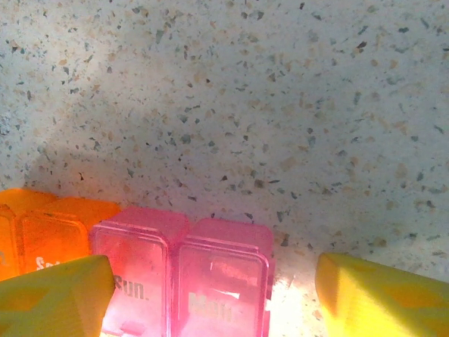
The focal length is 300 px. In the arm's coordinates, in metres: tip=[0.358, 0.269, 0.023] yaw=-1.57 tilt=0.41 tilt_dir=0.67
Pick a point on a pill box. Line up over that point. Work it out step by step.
Pill box: pixel (140, 240)
Going straight down, the gripper lands at: (212, 268)
Error right in the picture ≈ -0.020 m
Error up in the picture ≈ 0.011 m
Picture right, in the arm's axes = (cos(yaw), sin(yaw)) = (cos(-1.57), sin(-1.57)) = (0.001, -1.000)
Picture up, in the arm's axes = (-sin(yaw), cos(yaw)) = (1.000, 0.001)
Move = error right × picture right + error up × picture up = -0.020 × (0.001, -1.000) + 0.011 × (1.000, 0.001) = (0.011, 0.020) m
New position = tip + move = (0.358, 0.269) + (0.011, 0.020) = (0.369, 0.289) m
Length of the move = √(0.011² + 0.020²) = 0.023 m
Lined up to begin with (within 0.02 m)? 0.023 ≥ 0.02, so no
